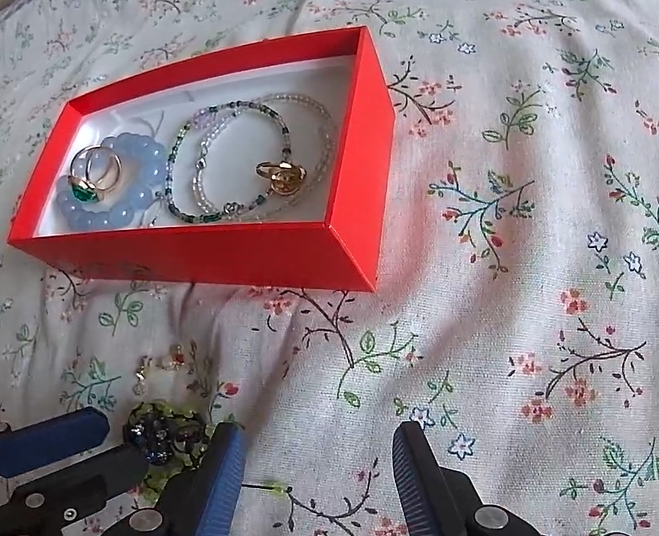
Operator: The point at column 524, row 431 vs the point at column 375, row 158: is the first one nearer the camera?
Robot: yes
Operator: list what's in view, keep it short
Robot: open box, bracelets, rings, earrings, dark beaded item, floral fabric, gripper parts
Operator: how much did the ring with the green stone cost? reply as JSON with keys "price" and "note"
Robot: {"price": null, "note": "can't tell the price from a photo"}
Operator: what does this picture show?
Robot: An open red box holding bracelets and rings sits on a floral-print fabric, with a few small jewelry pieces lying outside it and gripper fingers at the bottom edge.
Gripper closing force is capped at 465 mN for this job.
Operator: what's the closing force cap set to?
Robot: 465 mN
